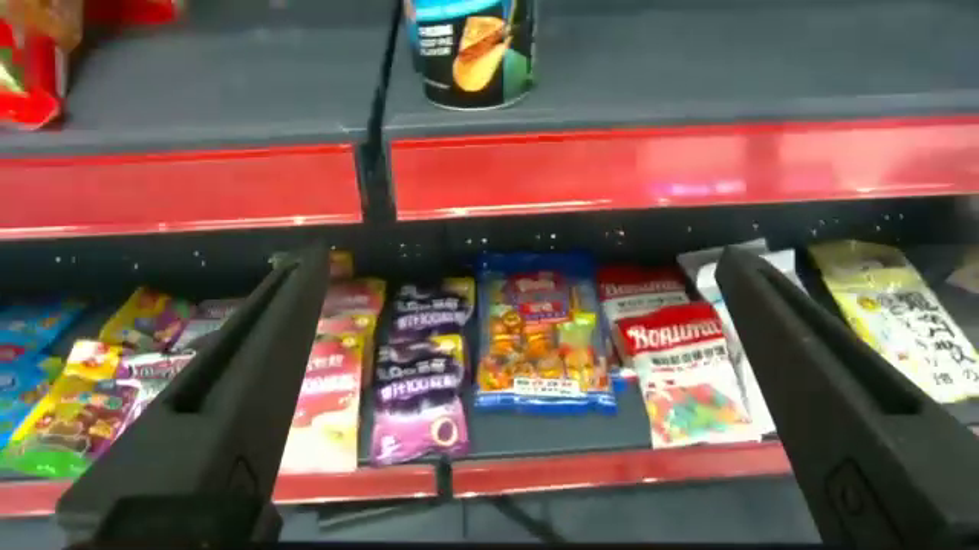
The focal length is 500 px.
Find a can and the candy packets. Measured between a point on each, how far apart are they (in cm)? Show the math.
Can: at (470, 55), depth ≈ 23.8 cm
Candy packets: at (534, 336), depth ≈ 60.7 cm
Offset in the image plane ≈ 18.4 cm
Depth offset = 60.7 − 23.8 = 36.9 cm
Straight-line distance = √(offset in the image plane² + depth offset²) = √(18.4² + 36.9²) = 41.2 cm
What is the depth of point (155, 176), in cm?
24.8
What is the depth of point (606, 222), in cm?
69.5
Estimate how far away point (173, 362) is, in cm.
59.8
